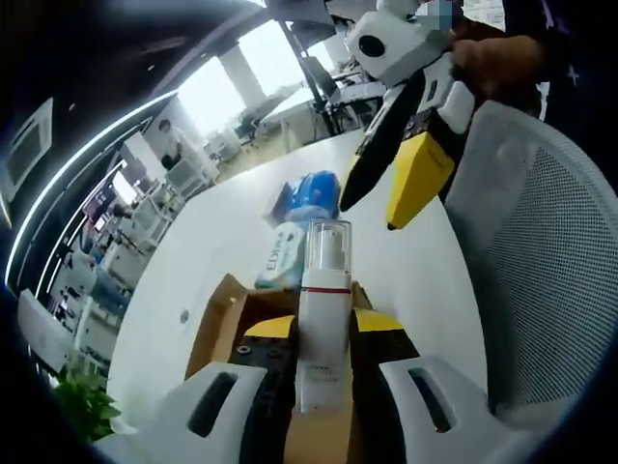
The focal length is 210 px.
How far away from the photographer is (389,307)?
256 millimetres

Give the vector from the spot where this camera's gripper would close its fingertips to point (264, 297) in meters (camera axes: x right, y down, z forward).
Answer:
(-0.069, 0.045, 0.130)

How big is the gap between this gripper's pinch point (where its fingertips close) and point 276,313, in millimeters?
190

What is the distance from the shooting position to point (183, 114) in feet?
13.445

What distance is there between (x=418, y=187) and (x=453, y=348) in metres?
0.225

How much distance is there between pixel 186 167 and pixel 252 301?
113.11 inches

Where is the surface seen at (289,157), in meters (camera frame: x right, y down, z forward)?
(-0.115, -0.272, 0.786)

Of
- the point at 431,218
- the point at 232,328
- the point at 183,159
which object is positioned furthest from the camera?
the point at 183,159

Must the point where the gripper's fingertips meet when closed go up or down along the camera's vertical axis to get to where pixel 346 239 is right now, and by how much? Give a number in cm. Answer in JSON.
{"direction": "up", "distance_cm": 4.2}

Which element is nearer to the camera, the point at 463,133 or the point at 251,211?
the point at 463,133

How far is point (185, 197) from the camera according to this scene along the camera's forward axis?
98.05 inches

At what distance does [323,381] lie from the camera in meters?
0.085

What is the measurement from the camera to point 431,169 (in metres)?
0.085

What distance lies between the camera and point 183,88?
3.679 metres

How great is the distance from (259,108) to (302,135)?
2.727 meters

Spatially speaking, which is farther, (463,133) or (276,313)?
(276,313)

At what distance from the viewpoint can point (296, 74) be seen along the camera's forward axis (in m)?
3.721

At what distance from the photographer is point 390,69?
0.125m

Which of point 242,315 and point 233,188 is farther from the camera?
point 233,188

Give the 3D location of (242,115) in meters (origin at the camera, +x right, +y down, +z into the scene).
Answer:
(-1.865, -2.720, 4.342)

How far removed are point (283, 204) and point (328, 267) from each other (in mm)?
368

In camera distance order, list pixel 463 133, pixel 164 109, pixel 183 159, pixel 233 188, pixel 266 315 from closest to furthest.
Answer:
pixel 463 133 → pixel 266 315 → pixel 233 188 → pixel 183 159 → pixel 164 109

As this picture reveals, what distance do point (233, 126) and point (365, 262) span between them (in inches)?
198.86

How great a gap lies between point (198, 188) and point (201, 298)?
265.3cm

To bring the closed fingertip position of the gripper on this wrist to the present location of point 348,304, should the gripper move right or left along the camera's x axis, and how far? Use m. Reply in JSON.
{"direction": "right", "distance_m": 0.019}

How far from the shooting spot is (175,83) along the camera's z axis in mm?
3417

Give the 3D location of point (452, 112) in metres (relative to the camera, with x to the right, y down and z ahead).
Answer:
(0.069, -0.058, 0.077)
